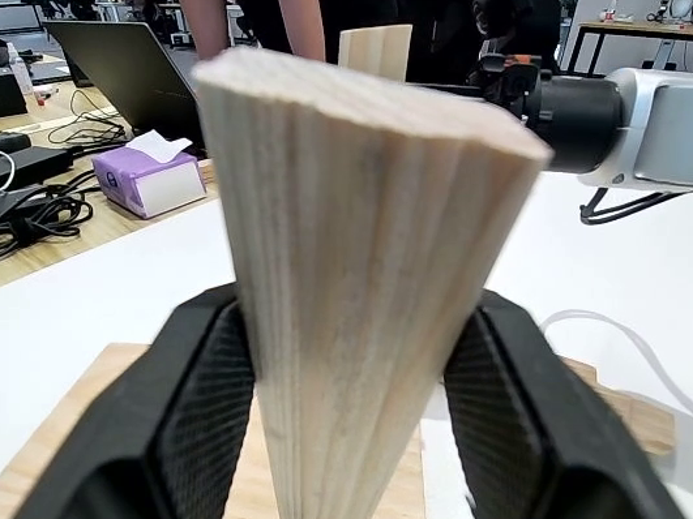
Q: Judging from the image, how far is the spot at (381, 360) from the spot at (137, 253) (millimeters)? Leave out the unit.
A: 450
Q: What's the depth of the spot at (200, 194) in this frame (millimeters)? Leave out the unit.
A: 577
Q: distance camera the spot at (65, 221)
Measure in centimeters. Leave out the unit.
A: 51.4
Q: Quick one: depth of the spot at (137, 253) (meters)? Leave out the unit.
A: 0.452
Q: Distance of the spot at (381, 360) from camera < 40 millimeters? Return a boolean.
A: False
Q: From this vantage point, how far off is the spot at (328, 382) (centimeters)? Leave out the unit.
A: 8.0
